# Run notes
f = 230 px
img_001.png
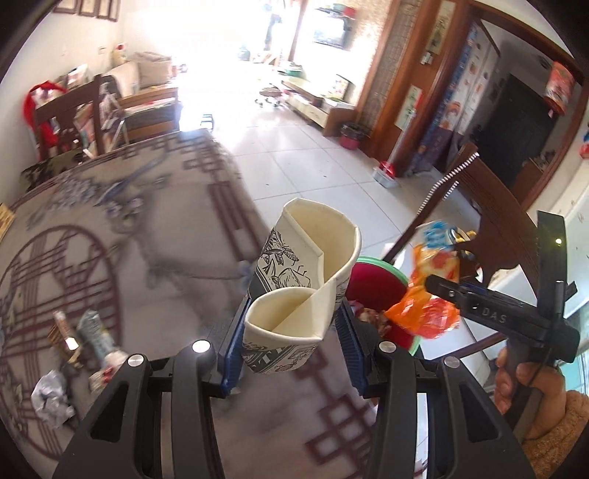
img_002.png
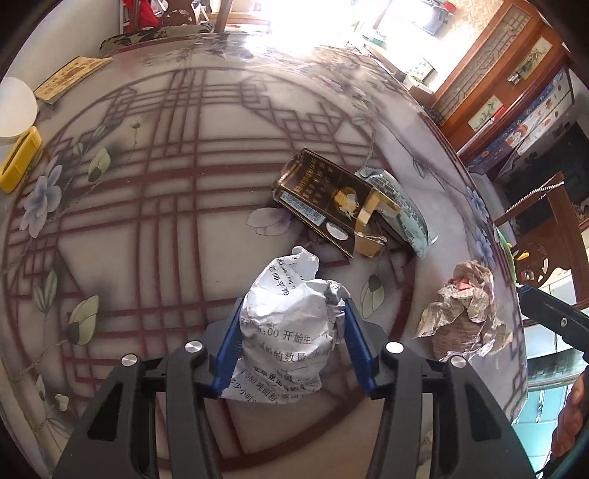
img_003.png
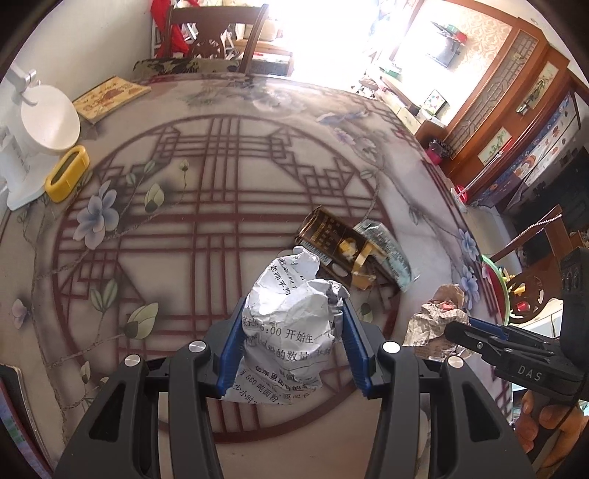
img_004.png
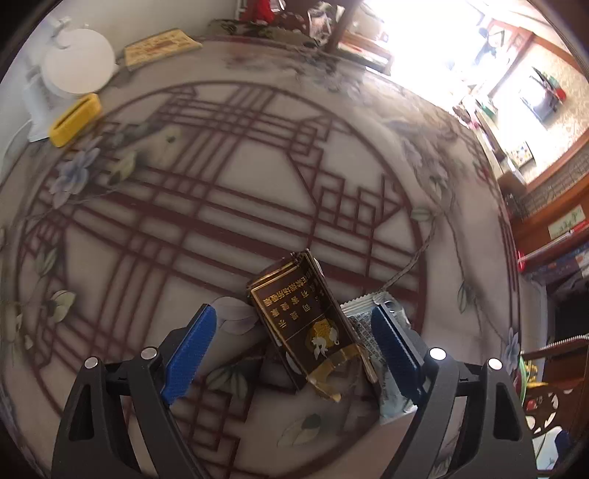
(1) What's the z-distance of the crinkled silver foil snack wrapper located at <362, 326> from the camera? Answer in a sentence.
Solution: The depth of the crinkled silver foil snack wrapper located at <362, 326> is 14 centimeters.
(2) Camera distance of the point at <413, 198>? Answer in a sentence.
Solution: The point at <413, 198> is at a depth of 21 centimeters.
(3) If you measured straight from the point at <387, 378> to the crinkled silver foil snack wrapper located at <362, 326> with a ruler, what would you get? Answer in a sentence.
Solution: A straight line from the point at <387, 378> to the crinkled silver foil snack wrapper located at <362, 326> would be 4 centimeters long.
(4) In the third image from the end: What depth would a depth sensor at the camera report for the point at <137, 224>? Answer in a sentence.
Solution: The picture puts the point at <137, 224> at a depth of 13 centimeters.
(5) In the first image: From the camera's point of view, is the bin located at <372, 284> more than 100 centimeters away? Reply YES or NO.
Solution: NO
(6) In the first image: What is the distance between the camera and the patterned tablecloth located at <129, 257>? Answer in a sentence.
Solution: The distance from the camera to the patterned tablecloth located at <129, 257> is 27 centimeters.
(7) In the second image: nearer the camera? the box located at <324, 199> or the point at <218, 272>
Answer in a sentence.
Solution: Of the box located at <324, 199> and the point at <218, 272>, nearest the camera position is the point at <218, 272>.
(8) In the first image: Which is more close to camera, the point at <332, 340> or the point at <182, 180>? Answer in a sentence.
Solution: Between the point at <332, 340> and the point at <182, 180>, the lens is nearest to the point at <332, 340>.
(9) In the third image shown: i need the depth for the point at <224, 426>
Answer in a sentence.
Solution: The range from the camera to the point at <224, 426> is 14 centimeters.
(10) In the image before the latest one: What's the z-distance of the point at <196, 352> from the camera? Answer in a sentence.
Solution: The z-distance from the camera to the point at <196, 352> is 7 centimeters.
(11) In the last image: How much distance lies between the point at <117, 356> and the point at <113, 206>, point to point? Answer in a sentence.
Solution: The real-world distance between the point at <117, 356> and the point at <113, 206> is approximately 12 centimeters.
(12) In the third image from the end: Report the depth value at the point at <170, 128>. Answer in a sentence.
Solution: Measured from the camera, the point at <170, 128> is 17 centimeters away.
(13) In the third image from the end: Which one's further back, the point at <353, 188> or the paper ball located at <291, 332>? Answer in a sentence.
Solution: From the camera's viewpoint, the farther of the point at <353, 188> and the paper ball located at <291, 332> is the point at <353, 188>.
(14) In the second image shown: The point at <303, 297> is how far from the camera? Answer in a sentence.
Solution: Measured from the camera, the point at <303, 297> is 9 centimeters away.
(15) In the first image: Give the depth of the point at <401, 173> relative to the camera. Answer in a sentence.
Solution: The camera sees the point at <401, 173> at a depth of 203 centimeters.
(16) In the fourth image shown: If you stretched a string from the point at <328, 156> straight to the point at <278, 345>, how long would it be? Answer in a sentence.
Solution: A string stretched from the point at <328, 156> to the point at <278, 345> would measure 17 centimeters.
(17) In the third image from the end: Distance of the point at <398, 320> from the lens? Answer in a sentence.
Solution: The point at <398, 320> sits 16 centimeters from the camera.
